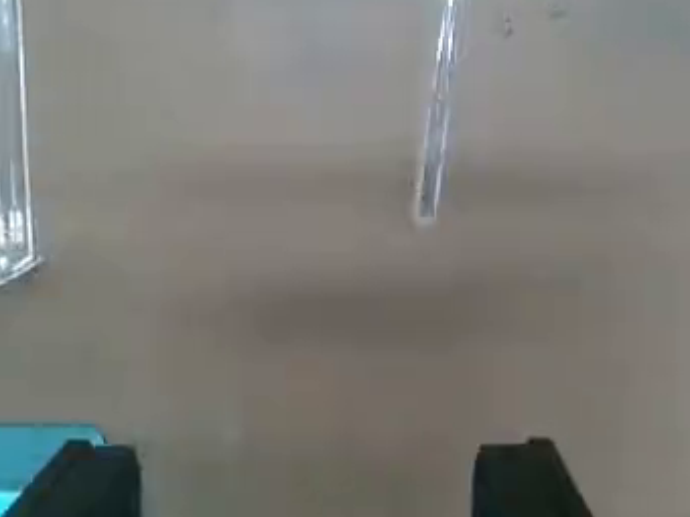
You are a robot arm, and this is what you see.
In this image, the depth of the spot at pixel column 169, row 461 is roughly 57 cm.
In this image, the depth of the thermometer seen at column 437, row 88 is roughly 50 cm.
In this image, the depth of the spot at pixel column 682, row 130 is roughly 51 cm.
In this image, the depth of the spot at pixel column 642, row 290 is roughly 54 cm.
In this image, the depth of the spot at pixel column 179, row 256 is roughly 53 cm.
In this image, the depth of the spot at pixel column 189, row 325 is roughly 55 cm.
